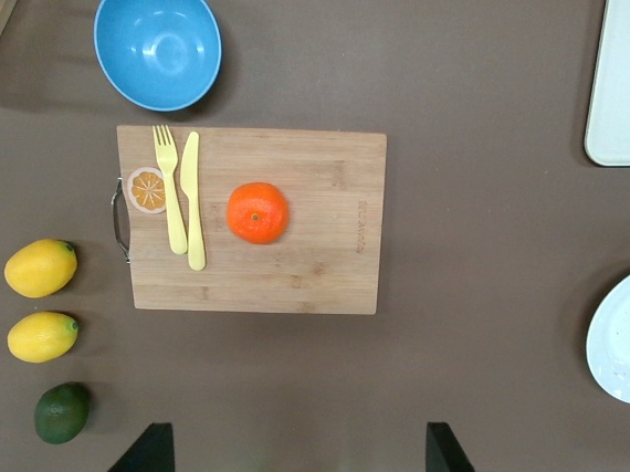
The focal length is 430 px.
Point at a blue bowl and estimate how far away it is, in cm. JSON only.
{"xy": [159, 46], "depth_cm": 49.3}
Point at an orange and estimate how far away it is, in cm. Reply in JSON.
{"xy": [256, 207], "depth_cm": 48.9}
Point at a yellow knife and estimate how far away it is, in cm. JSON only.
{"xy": [188, 170], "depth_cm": 52.9}
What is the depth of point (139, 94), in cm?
48.3
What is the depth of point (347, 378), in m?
0.629
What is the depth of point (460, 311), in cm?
60.4
